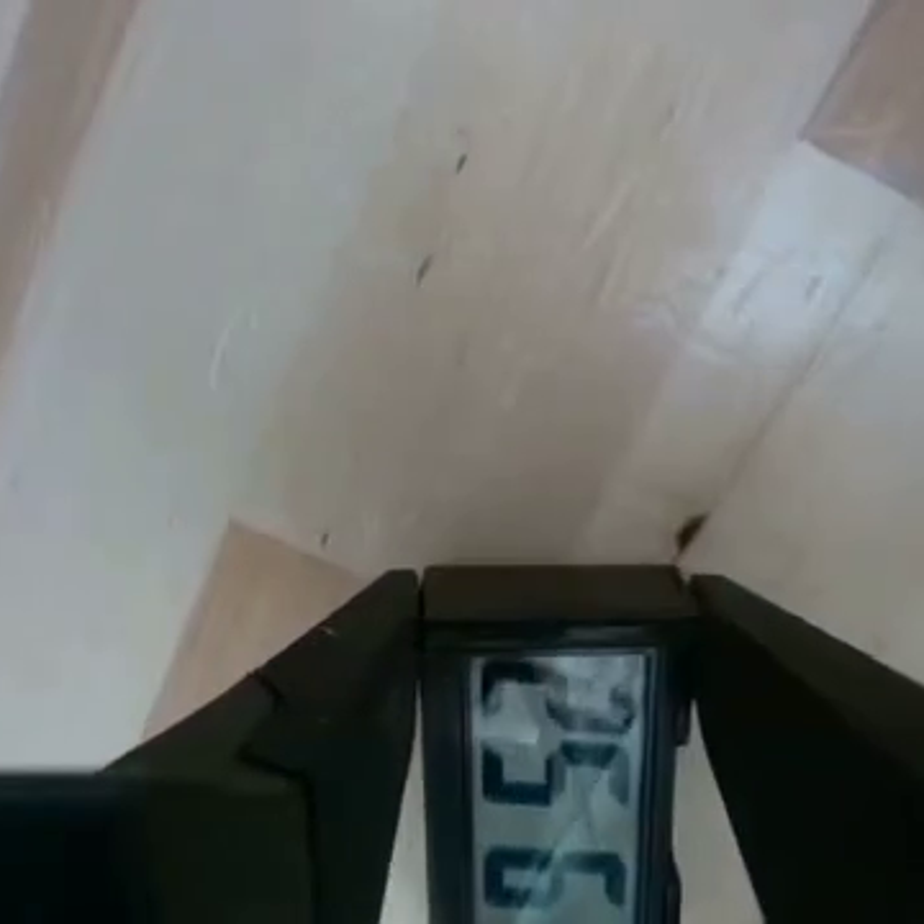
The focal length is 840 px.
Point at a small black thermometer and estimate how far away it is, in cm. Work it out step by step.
Position in the image: (558, 704)
Endpoints: (424, 745), (676, 745)
Span in pixels = 676 - 424 = 252 px
True span ≈ 2.9 cm
Depth = focal length · true span / span in pixels = 840 · 2.9 / 252 = 9.7 cm
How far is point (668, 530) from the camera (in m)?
0.111
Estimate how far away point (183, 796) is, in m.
0.041
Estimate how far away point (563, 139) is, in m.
0.098
